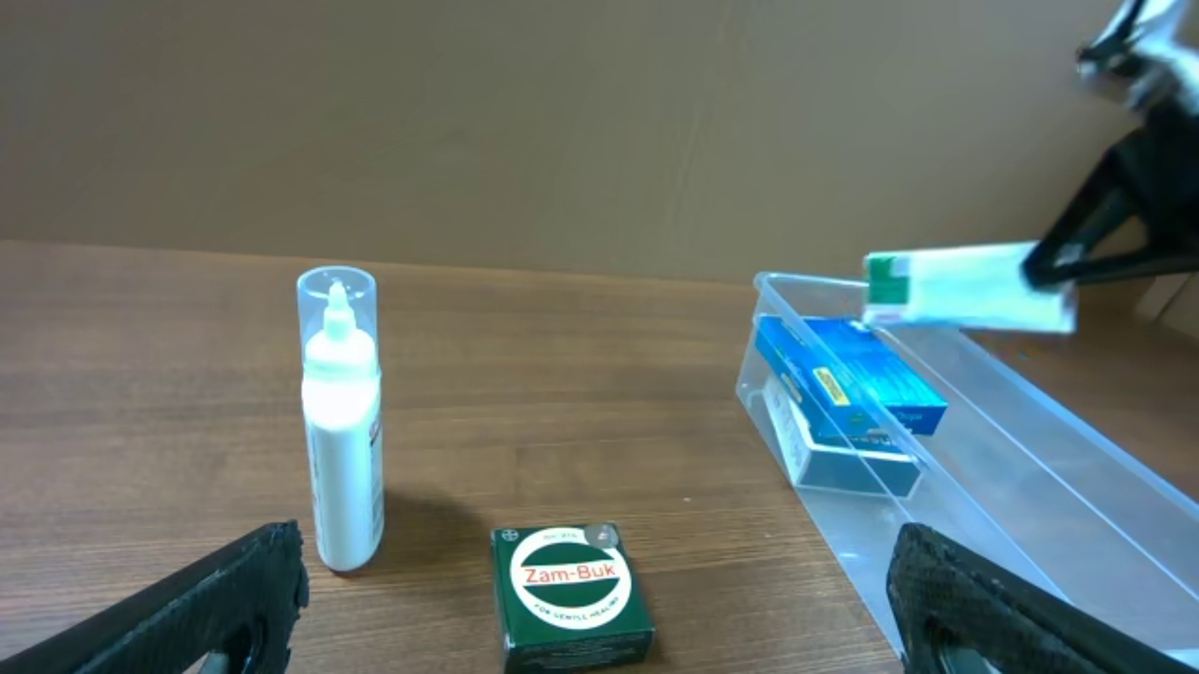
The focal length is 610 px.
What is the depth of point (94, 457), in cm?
31.9
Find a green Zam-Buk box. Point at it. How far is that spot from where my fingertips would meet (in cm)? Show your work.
Where the fingertips would meet: pixel (596, 554), depth ≈ 9.5 cm
Green Zam-Buk box: pixel (576, 626), depth ≈ 25.6 cm
Forward = object depth − fingertip depth = 25.6 − 9.5 = 16.1 cm
Right of the fingertips ≈ -1.0 cm
Down from the fingertips ≈ 8.8 cm
Straight-line distance = √(forward² + right² + down²) = √(16.1² + (-1.0)² + 8.8²) = 18.4 cm
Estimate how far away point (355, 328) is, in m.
0.24
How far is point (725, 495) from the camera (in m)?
0.38
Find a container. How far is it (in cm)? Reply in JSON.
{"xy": [1035, 493], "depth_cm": 35.7}
